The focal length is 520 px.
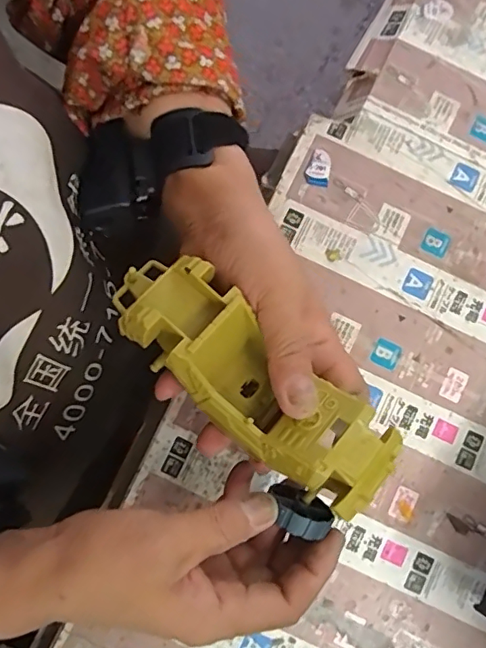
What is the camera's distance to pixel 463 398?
0.38 meters

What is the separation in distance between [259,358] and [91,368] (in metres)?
0.12

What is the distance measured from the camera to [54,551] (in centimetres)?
24.1

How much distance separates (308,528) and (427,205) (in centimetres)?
27.0

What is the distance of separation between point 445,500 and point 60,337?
0.937ft

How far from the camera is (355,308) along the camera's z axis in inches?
15.50

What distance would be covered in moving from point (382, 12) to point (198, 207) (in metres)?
0.30

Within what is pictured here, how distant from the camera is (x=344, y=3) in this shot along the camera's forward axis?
4.418 feet

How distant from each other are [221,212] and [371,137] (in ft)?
0.63

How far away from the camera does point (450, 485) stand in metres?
0.36

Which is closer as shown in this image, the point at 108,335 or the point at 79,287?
the point at 79,287

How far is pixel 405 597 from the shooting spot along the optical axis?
34.5 centimetres

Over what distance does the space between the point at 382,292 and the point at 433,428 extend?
10.8 cm

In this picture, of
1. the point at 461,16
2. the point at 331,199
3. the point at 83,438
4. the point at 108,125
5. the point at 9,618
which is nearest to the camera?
the point at 9,618

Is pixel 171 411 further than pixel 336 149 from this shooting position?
No

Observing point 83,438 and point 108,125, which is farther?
point 83,438

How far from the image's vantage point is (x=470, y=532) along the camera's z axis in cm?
35.7

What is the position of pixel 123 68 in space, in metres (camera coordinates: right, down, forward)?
(-0.065, -0.138, 0.307)

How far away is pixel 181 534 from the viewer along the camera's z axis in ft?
0.78

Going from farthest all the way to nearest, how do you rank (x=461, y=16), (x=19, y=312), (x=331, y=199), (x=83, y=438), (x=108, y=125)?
1. (x=461, y=16)
2. (x=331, y=199)
3. (x=83, y=438)
4. (x=108, y=125)
5. (x=19, y=312)

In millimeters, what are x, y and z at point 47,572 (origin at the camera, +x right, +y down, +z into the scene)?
(-92, 117, 233)

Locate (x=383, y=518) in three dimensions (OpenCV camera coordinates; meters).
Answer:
(0.101, 0.140, 0.358)

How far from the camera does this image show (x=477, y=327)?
391 mm
